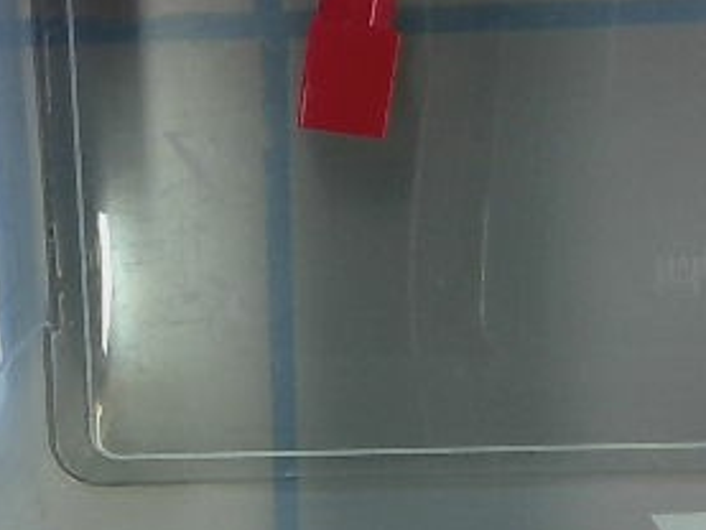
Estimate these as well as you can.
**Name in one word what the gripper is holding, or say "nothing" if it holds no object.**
Nothing

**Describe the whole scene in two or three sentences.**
A clear plastic tray or container with a rounded corner fills most of the view, with shiny reflections along its side. Blue lines cross the pale surface seen through it. A red, blocky piece extends in from the top edge.

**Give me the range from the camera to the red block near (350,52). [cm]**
41.1 cm

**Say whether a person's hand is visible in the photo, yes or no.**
No, none is visible.

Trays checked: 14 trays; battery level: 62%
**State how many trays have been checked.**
14 trays

